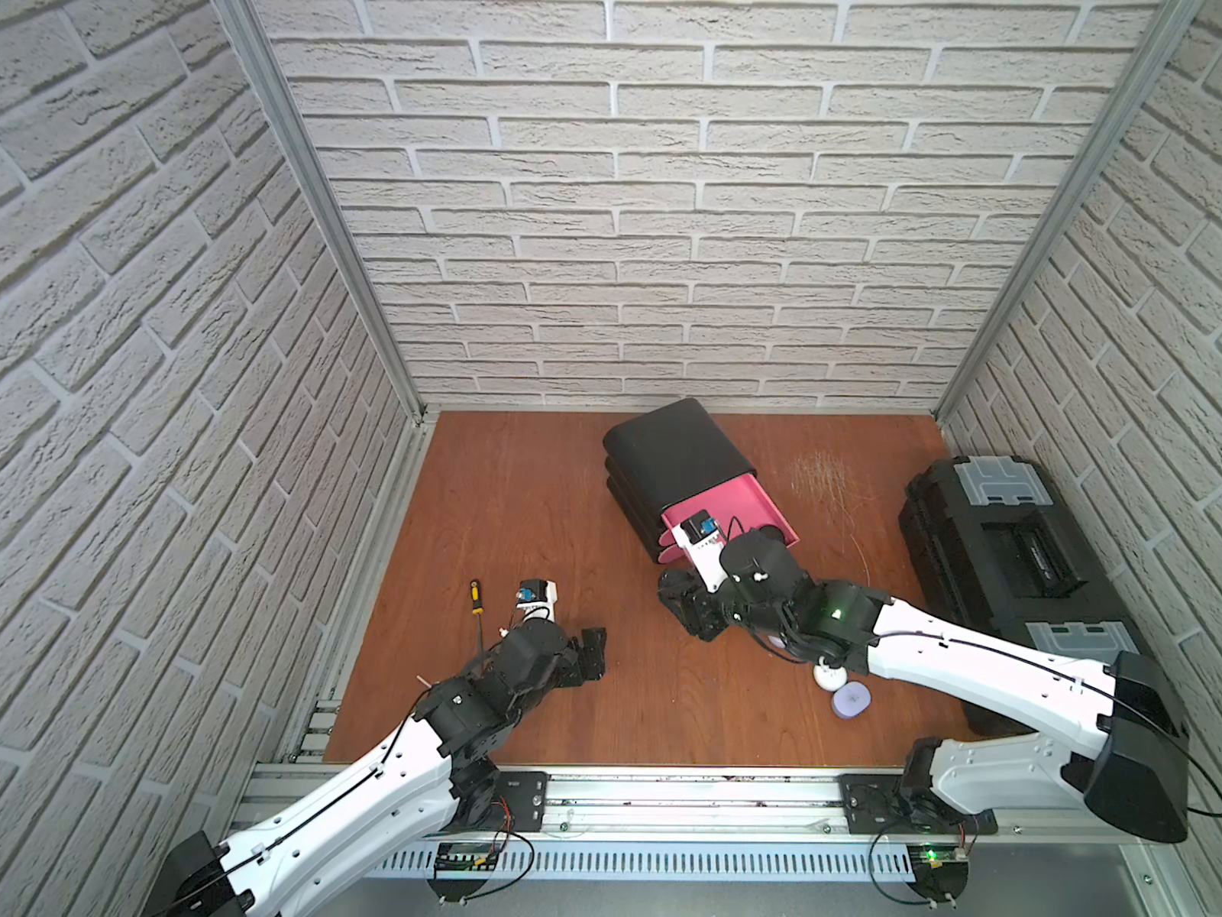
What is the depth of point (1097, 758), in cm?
42.9
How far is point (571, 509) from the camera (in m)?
1.065
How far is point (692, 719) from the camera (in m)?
0.828
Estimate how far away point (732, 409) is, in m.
1.264
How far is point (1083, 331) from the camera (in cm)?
86.9
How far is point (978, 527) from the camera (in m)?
0.839
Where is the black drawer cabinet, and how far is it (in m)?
(661, 461), 0.962 m
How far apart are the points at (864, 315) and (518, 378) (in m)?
0.726
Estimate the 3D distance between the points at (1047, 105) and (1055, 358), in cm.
37.9
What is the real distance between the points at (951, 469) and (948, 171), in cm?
47.2
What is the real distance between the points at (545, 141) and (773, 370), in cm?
61.6
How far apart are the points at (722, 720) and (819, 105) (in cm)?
91.2
